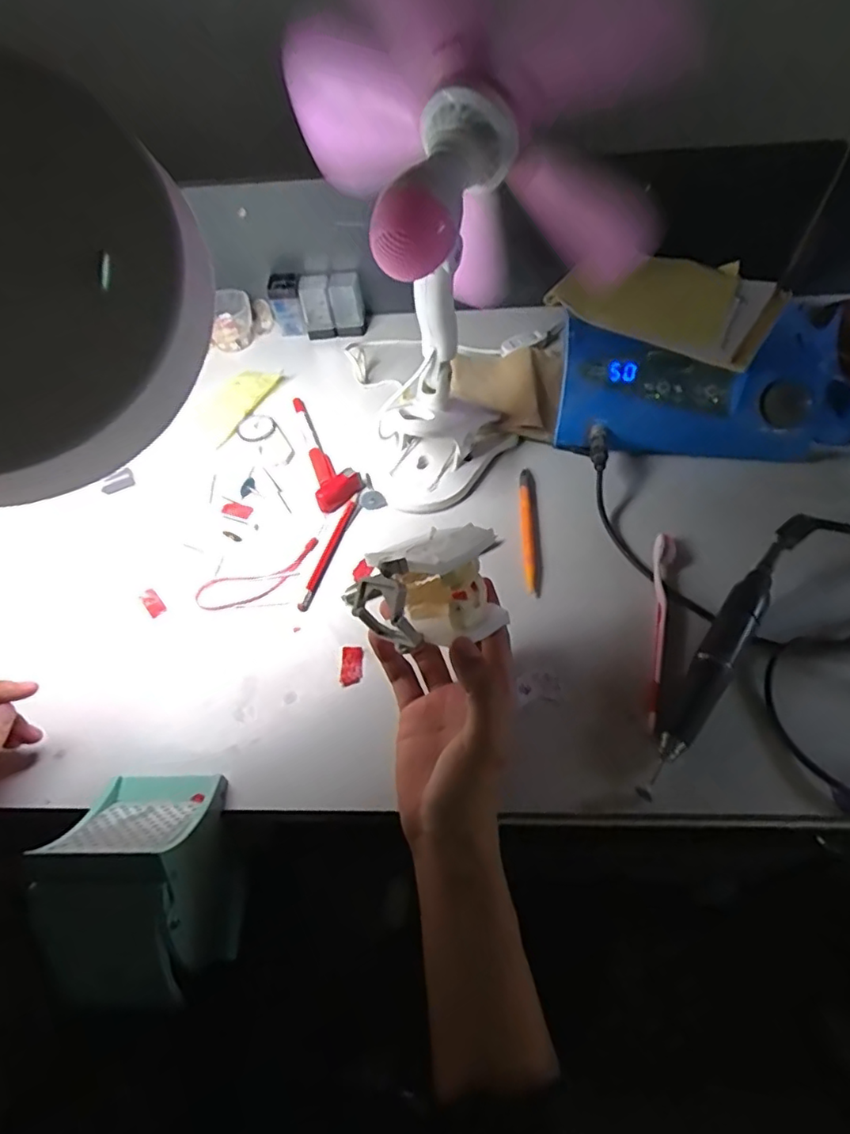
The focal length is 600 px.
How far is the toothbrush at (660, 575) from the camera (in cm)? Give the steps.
Edges: (661, 532), (655, 731)
Physical size across the view ≈ 14.5 cm
Apparent size = √((661 - 655)² + (731 - 532)²) = 199 px
Depth = focal length × physical size / apparent size = 600 × 14.5 / 199 = 43.7 cm
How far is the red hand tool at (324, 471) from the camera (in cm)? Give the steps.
Edges: (298, 398), (327, 515)
Physical size across the view ≈ 11.3 cm
Apparent size = √((327 - 298)² + (515 - 398)²) = 121 px
Depth = focal length × physical size / apparent size = 600 × 11.3 / 121 = 56.0 cm
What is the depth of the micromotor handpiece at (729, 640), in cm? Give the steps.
Edges: (801, 515), (638, 793)
Physical size across the view ≈ 22.5 cm
Apparent size = √((801 - 638)² + (793 - 515)²) = 322 px
Depth = focal length × physical size / apparent size = 600 × 22.5 / 322 = 41.9 cm
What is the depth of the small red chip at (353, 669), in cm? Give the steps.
Edges: (351, 646), (349, 686)
Physical size across the view ≈ 3.0 cm
Apparent size = √((351 - 349)² + (686 - 646)²) = 40 px
Depth = focal length × physical size / apparent size = 600 × 3.0 / 40 = 45.0 cm
